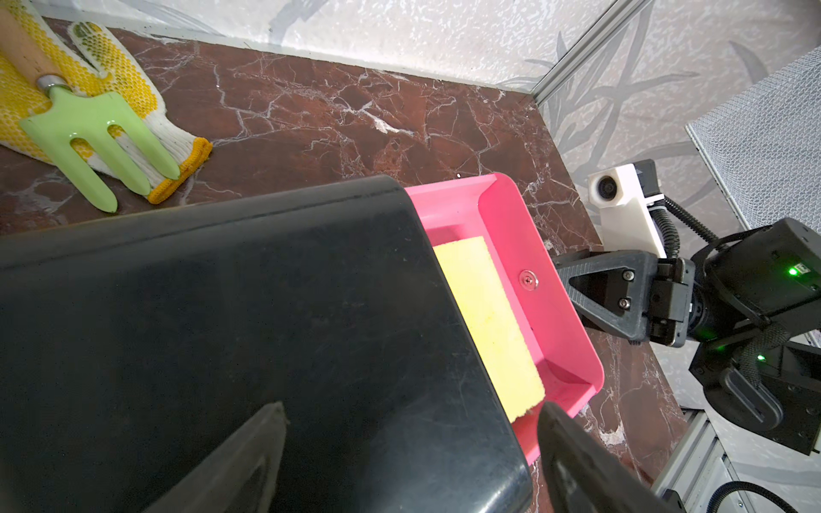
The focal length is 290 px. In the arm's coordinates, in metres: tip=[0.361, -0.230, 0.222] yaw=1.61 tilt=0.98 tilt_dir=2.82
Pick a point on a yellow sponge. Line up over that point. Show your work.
Yellow sponge: at (488, 320)
Going straight down, the gripper lands at: (379, 414)
Gap right in the image ~ 0.111 m
Gap up in the image ~ 0.056 m
Image right, in the arm's axes = (cos(yaw), sin(yaw)) = (cos(1.61), sin(1.61)) = (-0.039, 0.999)
Image up, in the arm's axes = (-sin(yaw), cos(yaw)) = (-0.999, -0.039)
Move = gap right * image right + gap up * image up = 0.111 * (-0.039, 0.999) + 0.056 * (-0.999, -0.039) = (-0.060, 0.109) m
Goal = tip + move = (0.361, -0.230) + (-0.060, 0.109) = (0.301, -0.121) m
Length of the move = sqrt((-0.060)**2 + 0.109**2) = 0.124 m
Lined up to begin with (within 0.02 m)? 0.124 >= 0.02, so no
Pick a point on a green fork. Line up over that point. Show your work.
Green fork: at (89, 123)
Going straight down, the gripper lands at: (379, 414)
Gap right in the image ~ -0.207 m
Gap up in the image ~ 0.204 m
Image right, in the arm's axes = (cos(yaw), sin(yaw)) = (cos(1.61), sin(1.61)) = (-0.039, 0.999)
Image up, in the arm's axes = (-sin(yaw), cos(yaw)) = (-0.999, -0.039)
Move = gap right * image right + gap up * image up = -0.207 * (-0.039, 0.999) + 0.204 * (-0.999, -0.039) = (-0.196, -0.215) m
Goal = tip + move = (0.361, -0.230) + (-0.196, -0.215) = (0.165, -0.445) m
Length of the move = sqrt((-0.196)**2 + (-0.215)**2) = 0.291 m
Lined up to begin with (within 0.02 m)? 0.291 >= 0.02, so no
